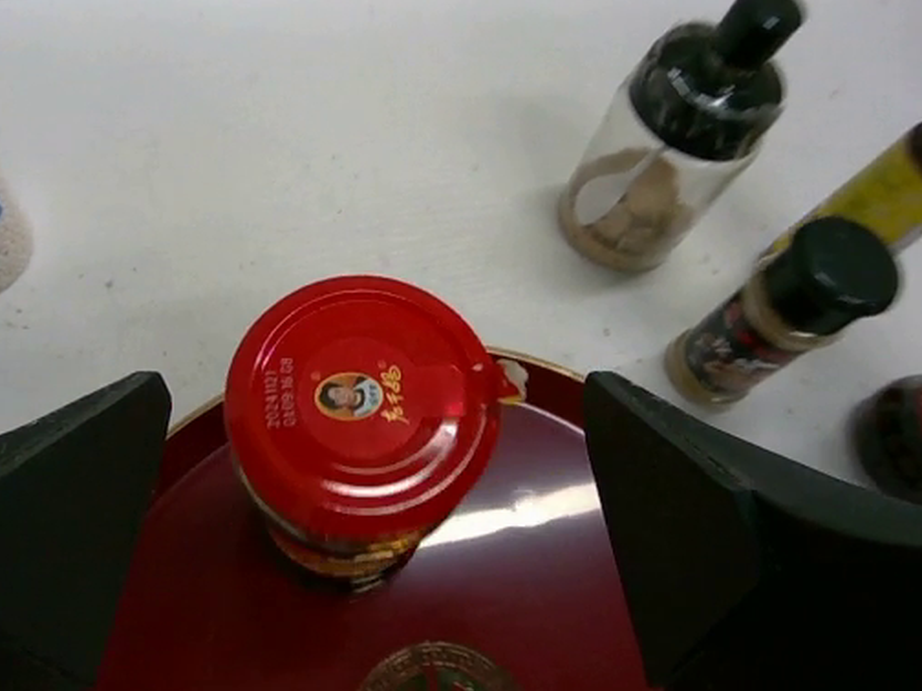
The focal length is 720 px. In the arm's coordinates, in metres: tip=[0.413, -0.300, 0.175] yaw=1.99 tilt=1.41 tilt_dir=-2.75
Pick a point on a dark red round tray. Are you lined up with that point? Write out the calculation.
Dark red round tray: at (227, 648)
Going straight down, the gripper lands at: (362, 421)
Gap right in the picture ≈ -0.034 m
Gap up in the picture ≈ -0.037 m
Picture right, in the arm's axes = (cos(yaw), sin(yaw)) = (cos(1.99), sin(1.99)) = (-0.407, 0.913)
Picture up, in the arm's axes = (-sin(yaw), cos(yaw)) = (-0.913, -0.407)
Move = gap right × picture right + gap up × picture up = -0.034 × (-0.407, 0.913) + (-0.037) × (-0.913, -0.407) = (0.048, -0.016) m
Target = tip + move = (0.413, -0.300) + (0.048, -0.016) = (0.461, -0.316) m
Length of the move = √(0.048² + (-0.016)²) = 0.051 m
Lined up (within 0.02 m)? 0.051 ≥ 0.02, so no
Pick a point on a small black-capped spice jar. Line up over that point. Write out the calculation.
Small black-capped spice jar: at (836, 276)
Going straight down, the gripper lands at: (362, 421)
Gap right in the picture ≈ 0.168 m
Gap up in the picture ≈ 0.072 m
Picture right, in the arm's axes = (cos(yaw), sin(yaw)) = (cos(1.99), sin(1.99)) = (-0.407, 0.913)
Picture up, in the arm's axes = (-sin(yaw), cos(yaw)) = (-0.913, -0.407)
Move = gap right × picture right + gap up × picture up = 0.168 × (-0.407, 0.913) + 0.072 × (-0.913, -0.407) = (-0.134, 0.124) m
Target = tip + move = (0.413, -0.300) + (-0.134, 0.124) = (0.279, -0.176) m
Length of the move = √((-0.134)² + 0.124²) = 0.183 m
Lined up to begin with (within 0.02 m)? 0.183 ≥ 0.02, so no
